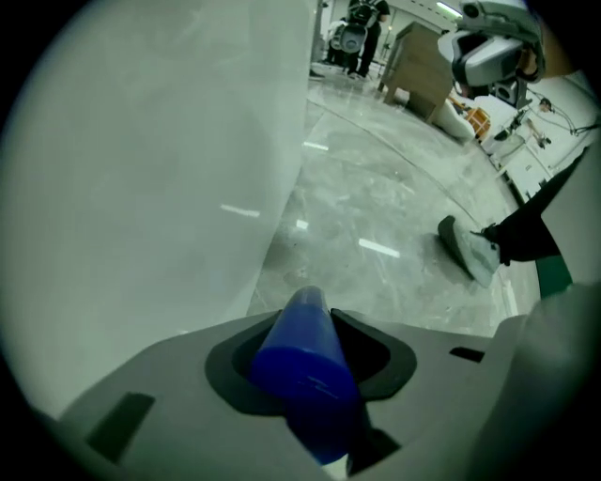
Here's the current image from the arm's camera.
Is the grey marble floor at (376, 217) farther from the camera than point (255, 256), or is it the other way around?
the grey marble floor at (376, 217)
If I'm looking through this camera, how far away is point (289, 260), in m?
0.270 meters
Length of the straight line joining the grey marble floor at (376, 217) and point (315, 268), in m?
0.202 meters
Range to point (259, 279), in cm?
25.1 centimeters
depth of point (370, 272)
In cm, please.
27.7 centimeters
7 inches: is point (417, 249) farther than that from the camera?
yes
